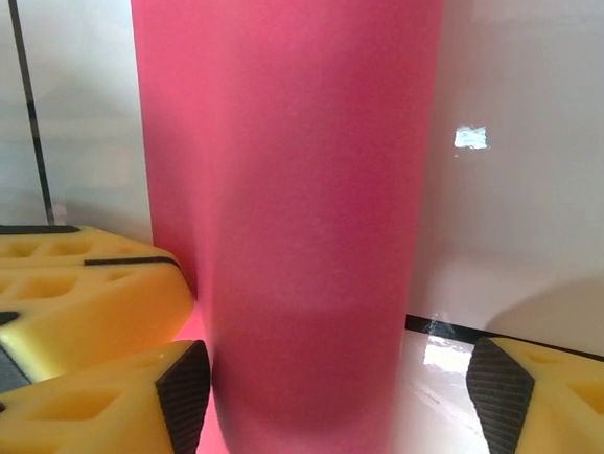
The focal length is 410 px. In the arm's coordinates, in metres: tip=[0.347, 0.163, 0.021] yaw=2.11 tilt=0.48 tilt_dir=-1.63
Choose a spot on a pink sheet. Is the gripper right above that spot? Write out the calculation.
Pink sheet: pixel (288, 62)
Going straight down, the gripper lands at: (343, 359)
Offset right in the picture ≈ 0.000 m
Offset up in the picture ≈ 0.062 m
Picture right, in the arm's axes = (cos(yaw), sin(yaw)) = (cos(2.11), sin(2.11)) = (-0.513, 0.858)
Picture up, in the arm's axes = (-sin(yaw), cos(yaw)) = (-0.858, -0.513)
Move = offset right * picture right + offset up * picture up = 0.000 * (-0.513, 0.858) + 0.062 * (-0.858, -0.513) = (-0.053, -0.032) m
Target = tip + move = (0.347, 0.163) + (-0.053, -0.032) = (0.294, 0.131) m
Distance to move = sqrt((-0.053)^2 + (-0.032)^2) = 0.062 m
Lined up (within 0.02 m)? 0.062 >= 0.02, so no
